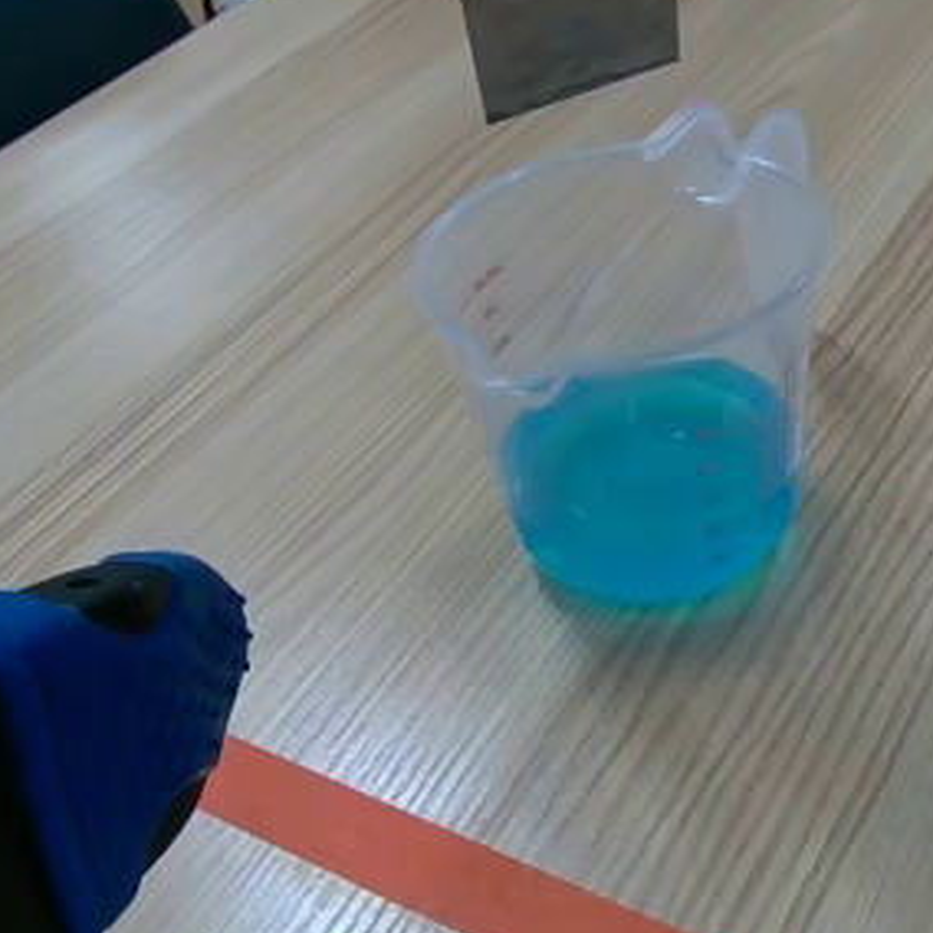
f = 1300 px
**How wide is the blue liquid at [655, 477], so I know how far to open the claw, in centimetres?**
6.7 cm, roughly.

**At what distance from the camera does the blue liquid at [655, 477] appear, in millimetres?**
Looks like 291 mm.

